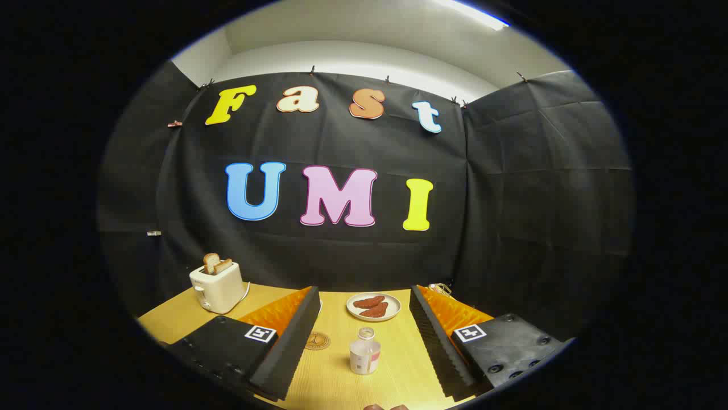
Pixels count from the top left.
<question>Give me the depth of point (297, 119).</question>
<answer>31.4 inches</answer>
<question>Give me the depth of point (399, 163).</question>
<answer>36.2 inches</answer>
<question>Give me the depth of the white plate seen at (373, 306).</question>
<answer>23.8 inches</answer>
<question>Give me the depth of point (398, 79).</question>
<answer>37.4 inches</answer>
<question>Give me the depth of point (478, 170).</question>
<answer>38.5 inches</answer>
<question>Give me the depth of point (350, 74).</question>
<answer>33.7 inches</answer>
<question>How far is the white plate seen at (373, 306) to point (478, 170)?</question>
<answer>40.0 inches</answer>
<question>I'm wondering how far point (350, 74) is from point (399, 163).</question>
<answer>29.7 inches</answer>
